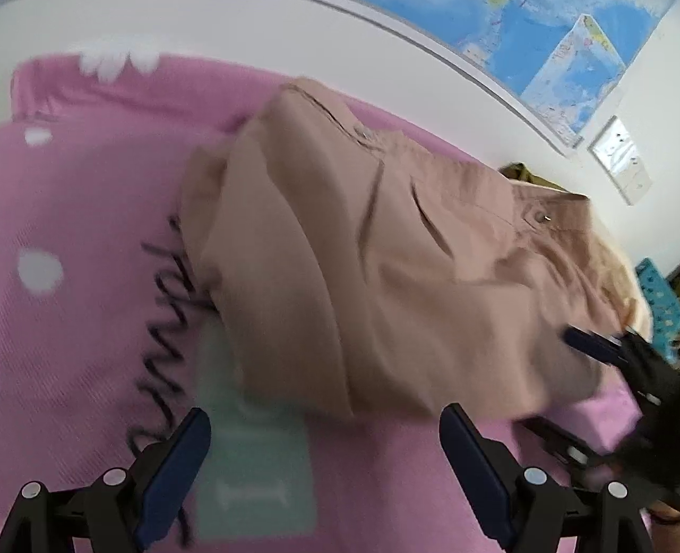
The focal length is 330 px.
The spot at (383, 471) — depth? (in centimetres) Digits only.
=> 12.4
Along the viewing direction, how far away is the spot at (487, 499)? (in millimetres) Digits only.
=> 65
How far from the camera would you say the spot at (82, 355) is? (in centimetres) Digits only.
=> 9.8
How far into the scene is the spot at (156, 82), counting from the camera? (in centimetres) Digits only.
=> 24.1
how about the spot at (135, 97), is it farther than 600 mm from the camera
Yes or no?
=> no
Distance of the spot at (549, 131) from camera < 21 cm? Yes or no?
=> no
